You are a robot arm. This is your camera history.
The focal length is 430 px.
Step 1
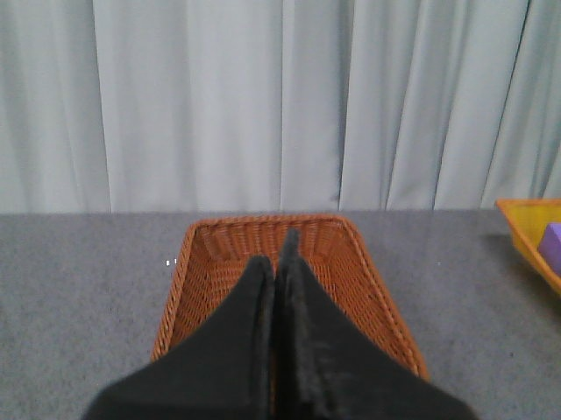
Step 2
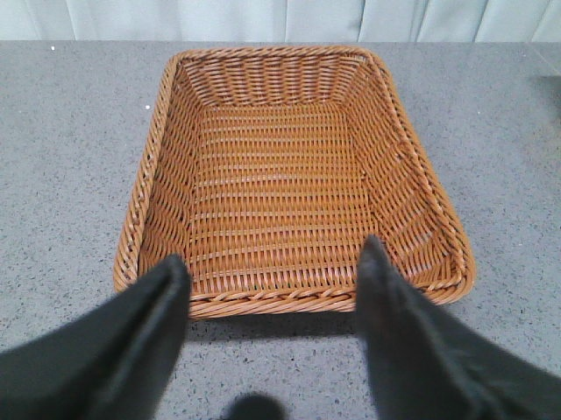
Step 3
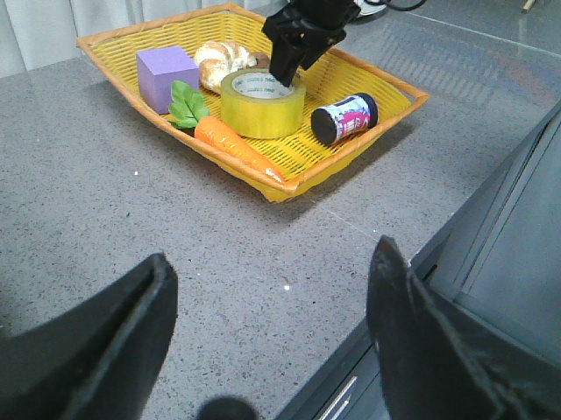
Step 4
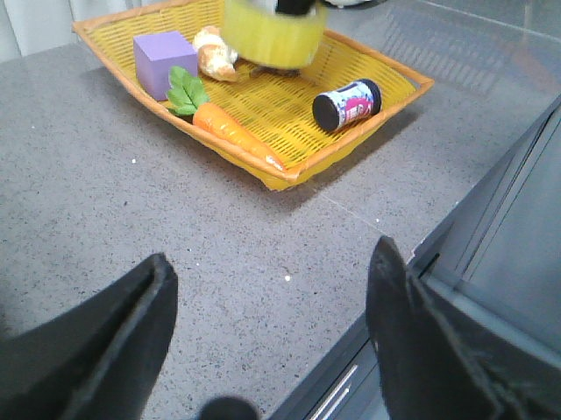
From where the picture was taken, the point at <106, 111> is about 56 cm away.
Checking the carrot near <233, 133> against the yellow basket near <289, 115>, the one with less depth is the carrot.
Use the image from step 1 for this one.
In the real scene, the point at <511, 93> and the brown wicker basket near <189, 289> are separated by 65 cm, point to point.
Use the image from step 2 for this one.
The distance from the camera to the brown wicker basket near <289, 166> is 44 cm.
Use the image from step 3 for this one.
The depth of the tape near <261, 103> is 52 cm.
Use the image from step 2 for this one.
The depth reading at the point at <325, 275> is 34 cm.
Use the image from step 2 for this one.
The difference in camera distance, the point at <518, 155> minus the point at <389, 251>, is 13 cm.
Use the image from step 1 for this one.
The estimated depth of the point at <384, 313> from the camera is 46 cm.
